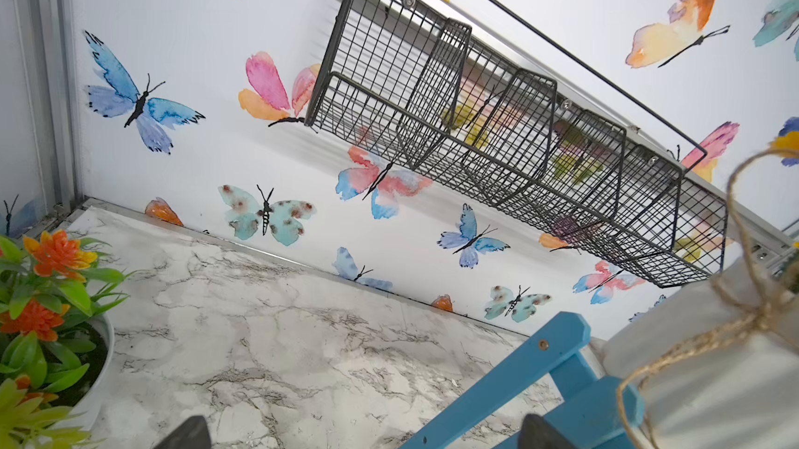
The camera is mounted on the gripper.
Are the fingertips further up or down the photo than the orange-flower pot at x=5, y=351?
down
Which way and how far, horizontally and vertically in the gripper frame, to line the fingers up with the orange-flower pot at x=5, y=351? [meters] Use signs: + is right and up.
[-0.207, -0.045]
